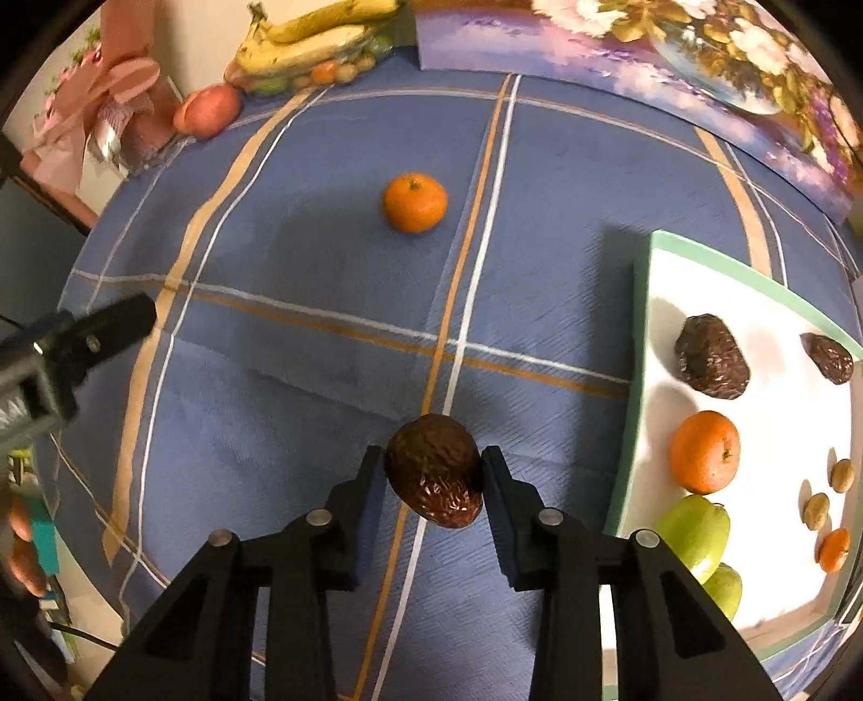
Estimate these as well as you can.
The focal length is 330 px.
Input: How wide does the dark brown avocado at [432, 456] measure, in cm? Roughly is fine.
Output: Around 3 cm, I'd say.
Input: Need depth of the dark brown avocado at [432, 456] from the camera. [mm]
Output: I'd estimate 108 mm.
